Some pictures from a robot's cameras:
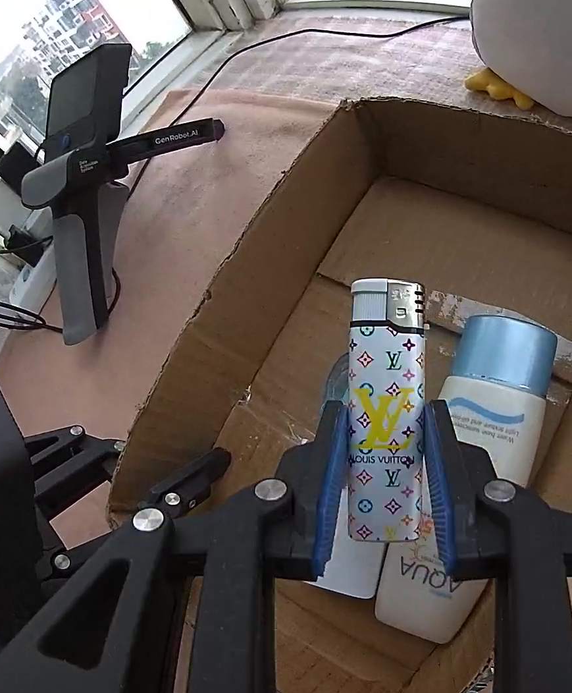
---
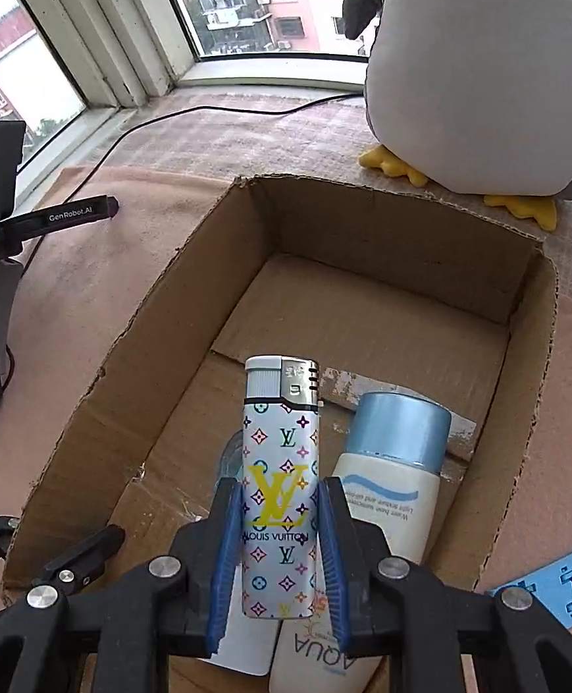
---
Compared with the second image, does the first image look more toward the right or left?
left
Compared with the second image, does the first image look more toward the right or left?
left
